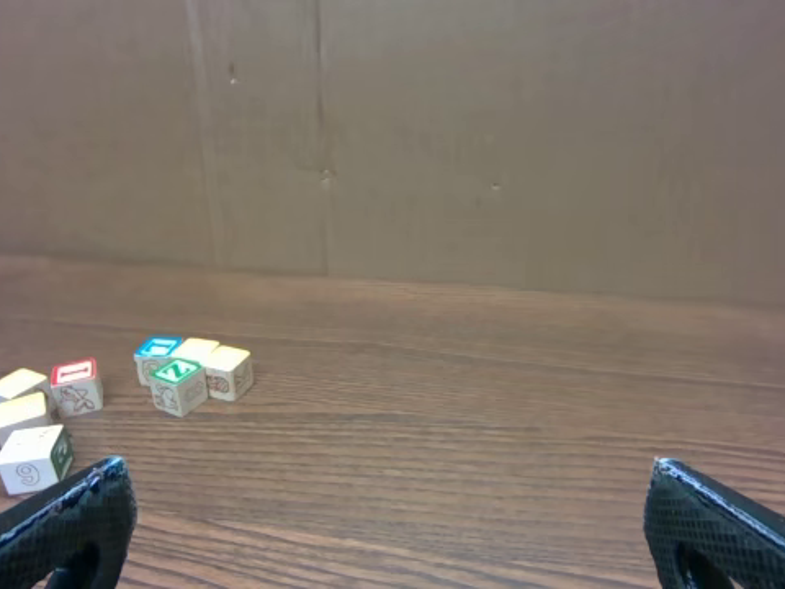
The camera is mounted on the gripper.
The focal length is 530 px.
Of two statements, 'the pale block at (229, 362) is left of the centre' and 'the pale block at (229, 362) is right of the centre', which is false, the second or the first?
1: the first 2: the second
2
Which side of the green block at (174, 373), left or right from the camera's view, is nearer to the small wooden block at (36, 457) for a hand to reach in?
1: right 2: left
2
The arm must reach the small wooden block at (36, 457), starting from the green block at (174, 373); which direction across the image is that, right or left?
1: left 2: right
1
